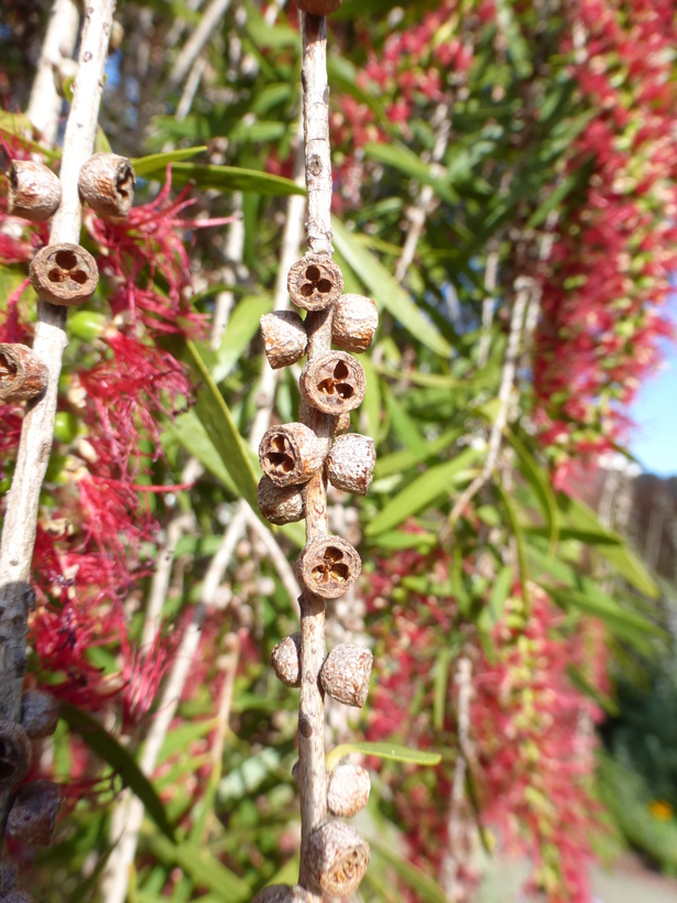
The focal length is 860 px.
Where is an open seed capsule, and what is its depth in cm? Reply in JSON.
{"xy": [64, 274], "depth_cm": 8.3}
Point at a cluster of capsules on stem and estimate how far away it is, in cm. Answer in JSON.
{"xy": [323, 553], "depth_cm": 7.5}
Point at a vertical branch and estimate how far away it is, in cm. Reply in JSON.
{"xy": [318, 423], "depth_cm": 8.1}
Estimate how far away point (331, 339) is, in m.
0.08
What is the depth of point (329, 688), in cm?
7.5
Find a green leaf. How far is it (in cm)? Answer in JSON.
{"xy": [224, 431], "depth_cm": 10.7}
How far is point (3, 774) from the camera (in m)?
0.07
